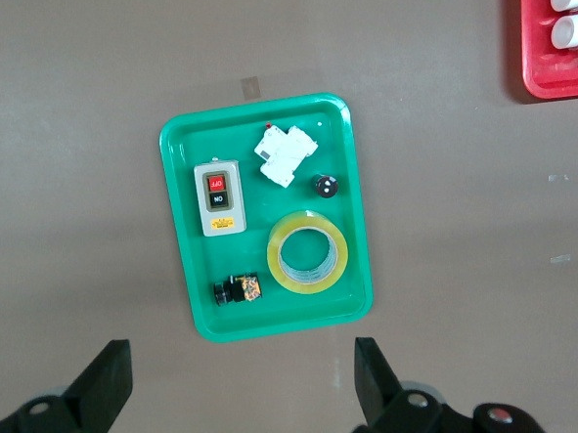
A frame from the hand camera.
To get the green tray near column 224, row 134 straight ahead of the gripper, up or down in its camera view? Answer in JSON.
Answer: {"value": "up"}
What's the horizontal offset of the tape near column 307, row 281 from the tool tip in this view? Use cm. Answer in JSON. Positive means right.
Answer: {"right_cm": 6.5}
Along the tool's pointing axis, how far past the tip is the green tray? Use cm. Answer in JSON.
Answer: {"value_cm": 38.9}
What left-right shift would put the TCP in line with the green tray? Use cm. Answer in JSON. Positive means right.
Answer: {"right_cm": -5.3}
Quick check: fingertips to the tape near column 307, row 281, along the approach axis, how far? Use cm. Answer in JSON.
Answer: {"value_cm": 36.2}
